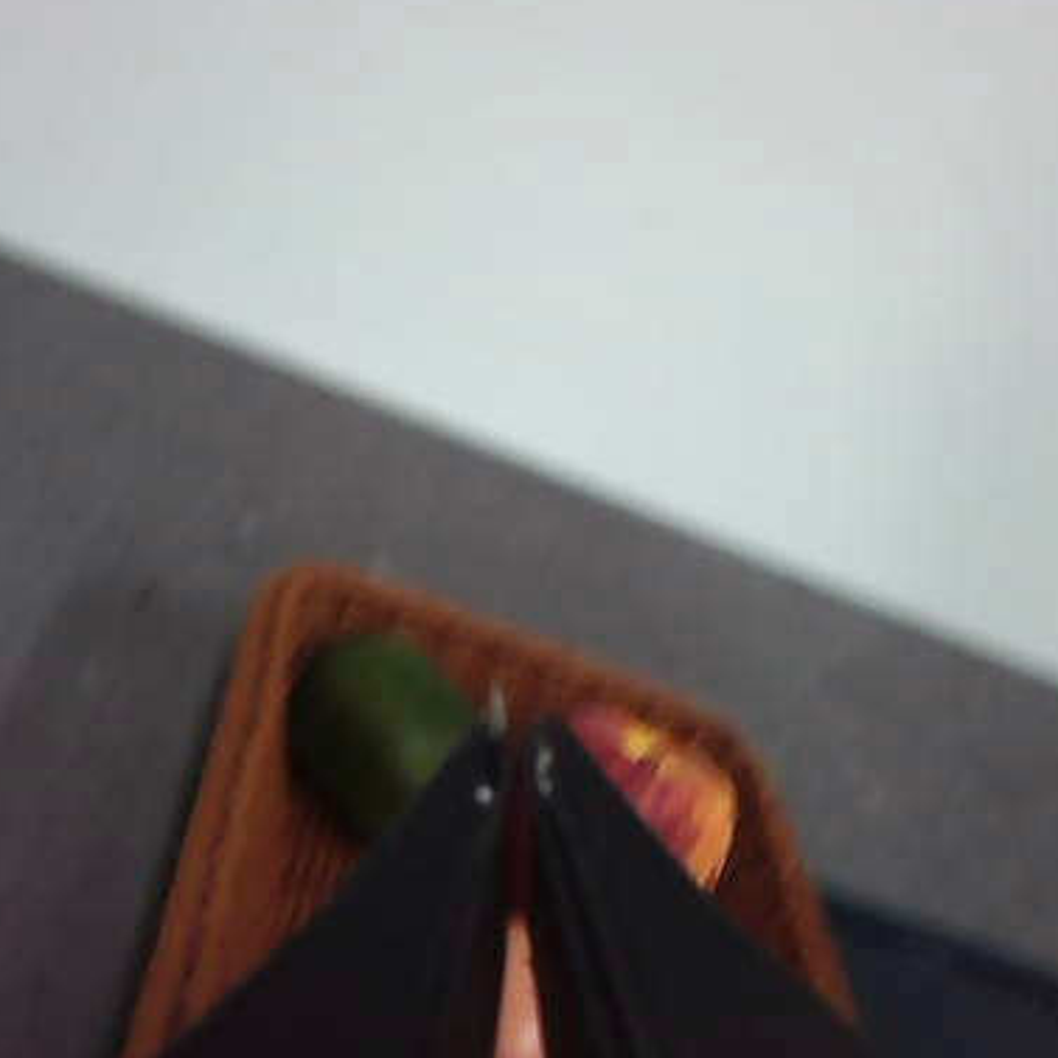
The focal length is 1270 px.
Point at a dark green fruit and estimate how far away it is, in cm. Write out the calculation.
Pixel: (380, 728)
Opposite edges: (304, 789), (427, 658)
Size in pixels = √((427 - 304)² + (789 - 658)²) = 180 px
Physical size ≈ 5.8 cm
Depth = focal length · physical size / size in pixels = 1270 · 5.8 / 180 = 40.9 cm
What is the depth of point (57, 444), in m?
0.565
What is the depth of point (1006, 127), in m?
0.710
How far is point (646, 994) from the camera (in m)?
0.079
